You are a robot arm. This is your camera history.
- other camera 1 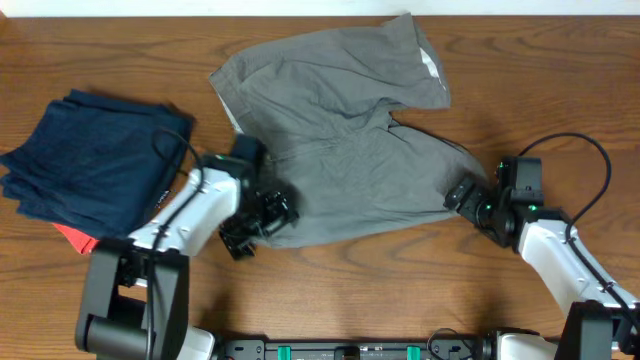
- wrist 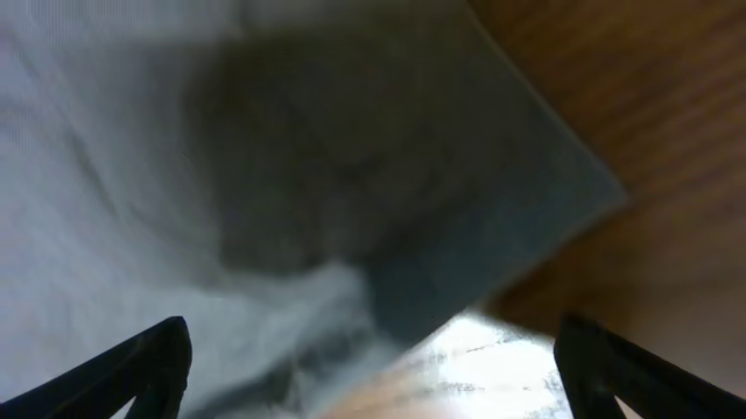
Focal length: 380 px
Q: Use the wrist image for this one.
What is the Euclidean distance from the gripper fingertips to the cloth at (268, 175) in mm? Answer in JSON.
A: {"estimate_mm": 61}
